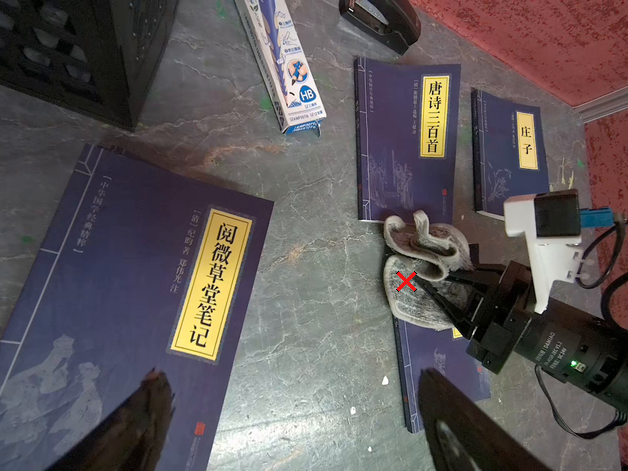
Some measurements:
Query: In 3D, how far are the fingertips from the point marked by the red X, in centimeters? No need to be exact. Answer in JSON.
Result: {"value_cm": 24}
